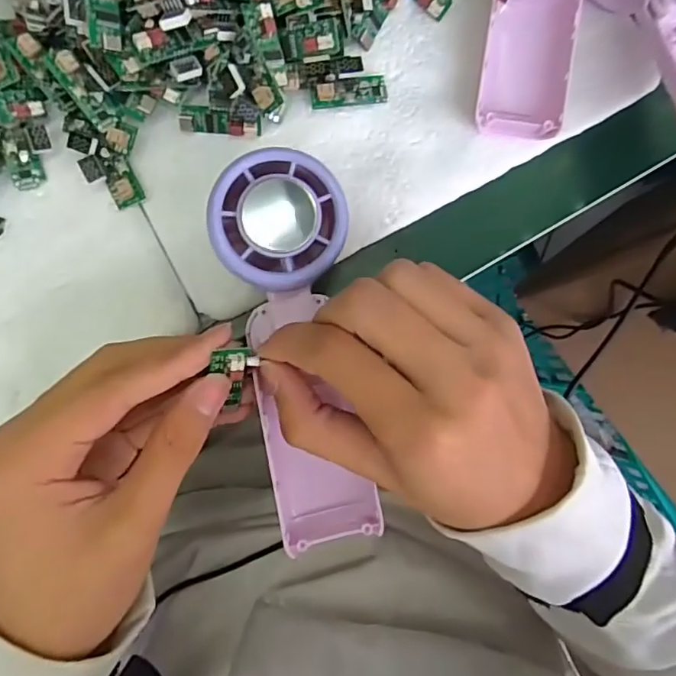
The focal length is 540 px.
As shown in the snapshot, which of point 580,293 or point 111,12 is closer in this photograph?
point 111,12

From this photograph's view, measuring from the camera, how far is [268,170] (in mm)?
207

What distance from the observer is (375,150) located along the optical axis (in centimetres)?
26.6

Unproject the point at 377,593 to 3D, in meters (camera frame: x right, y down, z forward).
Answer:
(0.022, 0.144, 0.325)

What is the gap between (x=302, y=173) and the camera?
8.23 inches

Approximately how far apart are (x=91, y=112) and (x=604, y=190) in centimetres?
26.3

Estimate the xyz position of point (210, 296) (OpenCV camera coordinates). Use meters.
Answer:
(-0.063, -0.022, 0.264)

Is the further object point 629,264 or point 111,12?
point 629,264

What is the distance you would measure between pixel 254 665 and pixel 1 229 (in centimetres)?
23.5

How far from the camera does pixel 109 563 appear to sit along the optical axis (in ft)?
0.667

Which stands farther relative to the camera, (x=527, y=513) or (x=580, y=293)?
(x=580, y=293)

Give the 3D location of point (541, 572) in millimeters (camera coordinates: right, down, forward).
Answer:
(80, 92, 225)

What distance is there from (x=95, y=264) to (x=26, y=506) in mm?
115

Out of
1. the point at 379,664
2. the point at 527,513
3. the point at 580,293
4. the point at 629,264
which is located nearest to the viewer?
the point at 527,513

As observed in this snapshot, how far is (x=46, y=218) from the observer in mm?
255

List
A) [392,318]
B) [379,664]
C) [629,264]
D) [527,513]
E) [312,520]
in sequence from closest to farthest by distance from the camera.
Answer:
[392,318]
[527,513]
[312,520]
[379,664]
[629,264]

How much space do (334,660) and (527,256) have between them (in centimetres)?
51.9

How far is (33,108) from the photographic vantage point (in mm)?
242

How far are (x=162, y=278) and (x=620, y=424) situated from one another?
52.4 centimetres

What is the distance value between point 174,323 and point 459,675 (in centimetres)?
22.3

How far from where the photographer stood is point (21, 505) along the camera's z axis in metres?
0.191

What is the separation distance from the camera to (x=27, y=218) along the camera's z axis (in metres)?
0.254

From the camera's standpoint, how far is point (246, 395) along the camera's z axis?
0.243 m
